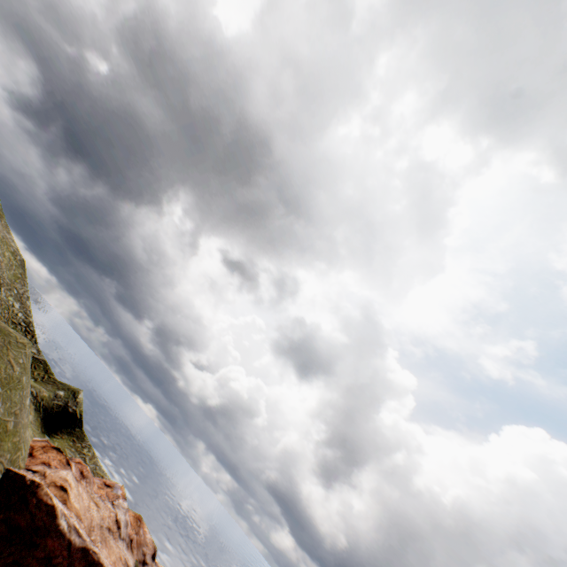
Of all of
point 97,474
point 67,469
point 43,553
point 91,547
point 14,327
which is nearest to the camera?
point 43,553

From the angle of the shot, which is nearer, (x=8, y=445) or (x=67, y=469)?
(x=8, y=445)

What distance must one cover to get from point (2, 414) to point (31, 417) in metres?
15.9

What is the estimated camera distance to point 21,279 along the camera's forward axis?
49.1m

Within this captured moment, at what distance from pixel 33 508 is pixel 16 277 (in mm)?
43667

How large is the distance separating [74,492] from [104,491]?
7301 mm

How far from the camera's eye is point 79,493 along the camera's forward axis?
24.3 meters

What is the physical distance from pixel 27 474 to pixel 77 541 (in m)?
5.90

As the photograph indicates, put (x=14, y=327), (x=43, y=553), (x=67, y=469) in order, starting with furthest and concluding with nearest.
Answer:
(x=14, y=327) > (x=67, y=469) > (x=43, y=553)

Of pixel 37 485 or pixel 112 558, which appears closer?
pixel 37 485

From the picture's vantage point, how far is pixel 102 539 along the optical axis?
24859 mm

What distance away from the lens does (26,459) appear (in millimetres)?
22500

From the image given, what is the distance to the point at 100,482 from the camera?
31578 millimetres

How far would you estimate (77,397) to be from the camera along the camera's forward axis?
3972 cm

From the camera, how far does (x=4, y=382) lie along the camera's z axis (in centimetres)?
2080

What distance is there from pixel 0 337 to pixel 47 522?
44.1 feet

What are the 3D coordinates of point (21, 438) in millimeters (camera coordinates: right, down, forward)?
(-20070, 11920, 21734)

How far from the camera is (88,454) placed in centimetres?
3584

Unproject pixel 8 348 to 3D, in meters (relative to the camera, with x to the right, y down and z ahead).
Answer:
(-21.27, 5.04, 21.92)

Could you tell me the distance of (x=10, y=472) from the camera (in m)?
19.7

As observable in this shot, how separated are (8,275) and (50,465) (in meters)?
37.0

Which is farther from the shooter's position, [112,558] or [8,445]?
[112,558]

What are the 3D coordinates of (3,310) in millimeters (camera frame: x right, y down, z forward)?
(-40886, 3952, 41469)
